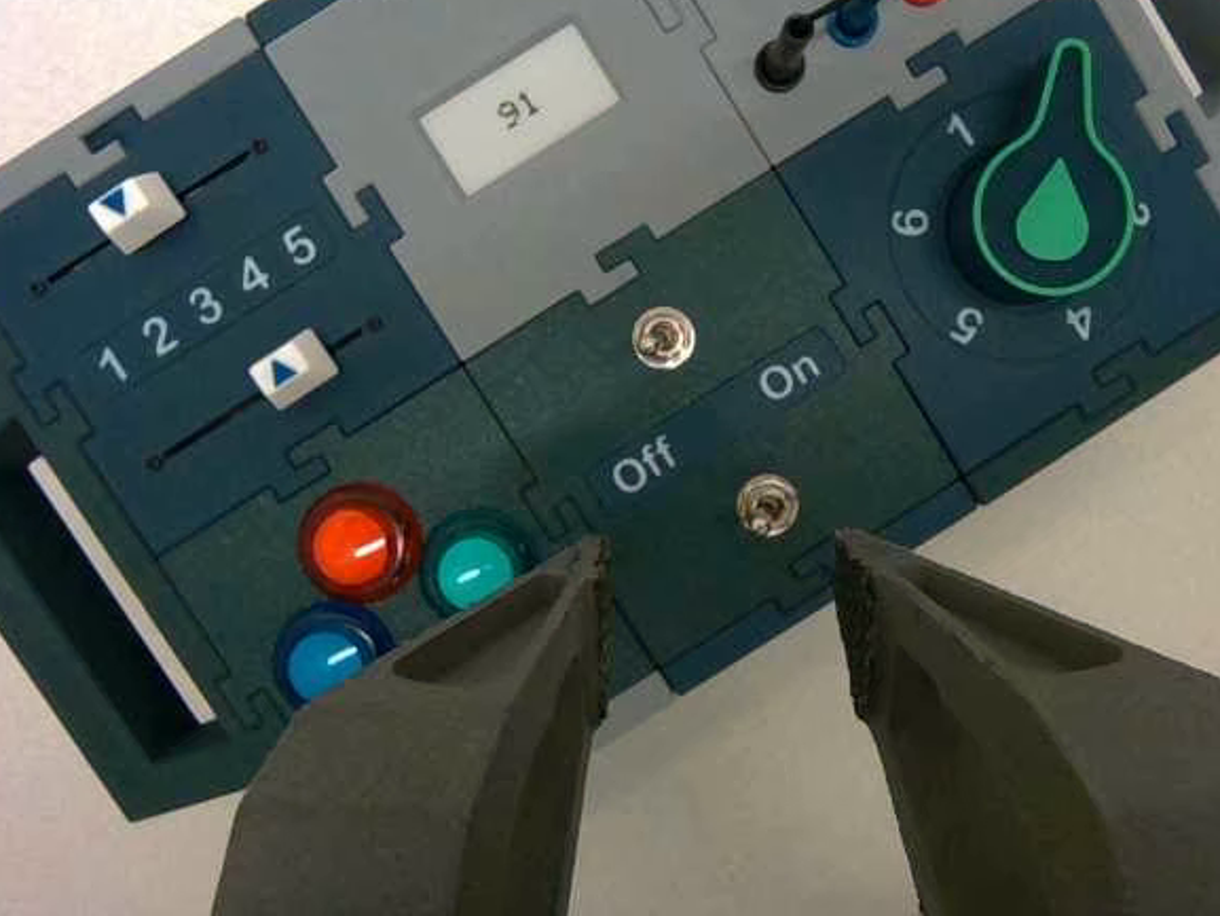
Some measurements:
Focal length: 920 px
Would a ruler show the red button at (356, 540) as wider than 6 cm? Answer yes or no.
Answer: no
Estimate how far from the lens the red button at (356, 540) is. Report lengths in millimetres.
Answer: 244
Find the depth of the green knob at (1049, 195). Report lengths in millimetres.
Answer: 232
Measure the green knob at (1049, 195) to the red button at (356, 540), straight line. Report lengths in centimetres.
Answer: 20.1
